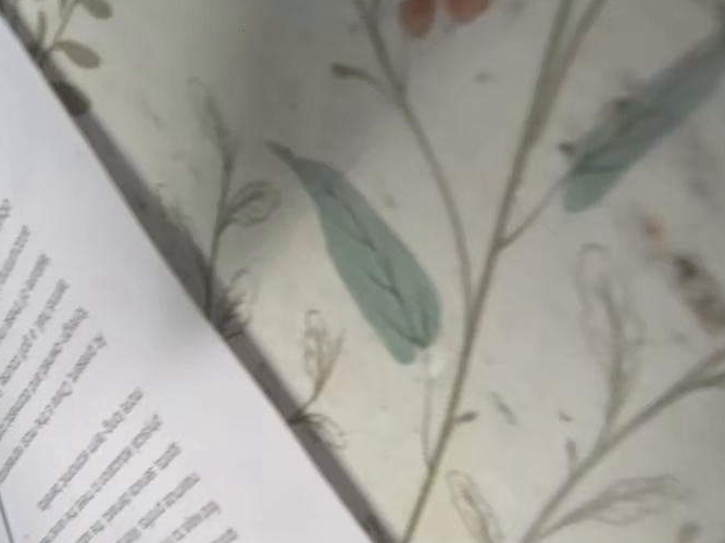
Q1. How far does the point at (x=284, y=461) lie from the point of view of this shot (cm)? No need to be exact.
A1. 13 cm.

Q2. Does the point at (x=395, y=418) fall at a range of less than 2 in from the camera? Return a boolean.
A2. False

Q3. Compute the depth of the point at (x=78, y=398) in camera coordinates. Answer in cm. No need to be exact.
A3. 16 cm.

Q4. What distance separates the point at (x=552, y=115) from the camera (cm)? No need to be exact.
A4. 8 cm.

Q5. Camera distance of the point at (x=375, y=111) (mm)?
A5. 96 mm.

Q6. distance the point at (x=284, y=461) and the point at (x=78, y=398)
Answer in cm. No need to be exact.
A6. 6 cm.

